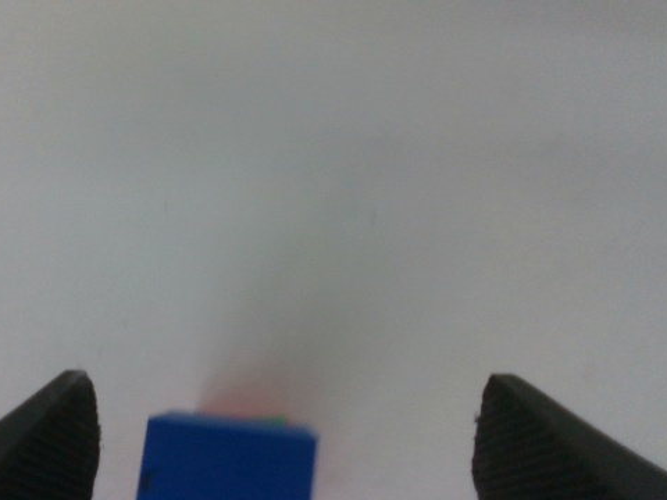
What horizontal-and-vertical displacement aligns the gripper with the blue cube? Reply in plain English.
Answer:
Lining the jaws up with the blue cube requires a translation of 1.3 cm left and 6.2 cm down.
